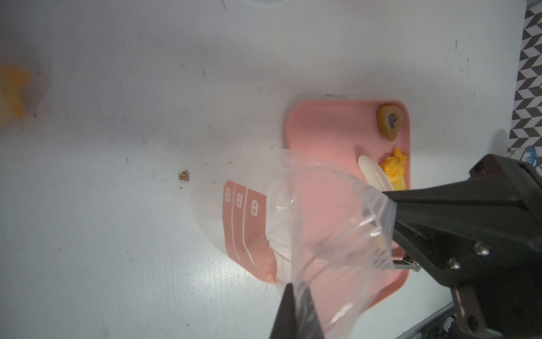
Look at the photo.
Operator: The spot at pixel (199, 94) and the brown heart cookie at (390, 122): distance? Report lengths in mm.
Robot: They're about 275 millimetres apart.
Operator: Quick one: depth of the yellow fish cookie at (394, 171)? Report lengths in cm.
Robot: Depth: 30.3 centimetres.
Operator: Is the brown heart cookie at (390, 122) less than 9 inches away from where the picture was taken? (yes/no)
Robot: no
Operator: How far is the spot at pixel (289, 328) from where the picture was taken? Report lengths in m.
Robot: The camera is 0.066 metres from the spot at pixel (289, 328).
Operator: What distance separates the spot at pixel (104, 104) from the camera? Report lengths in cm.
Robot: About 16.4 centimetres.
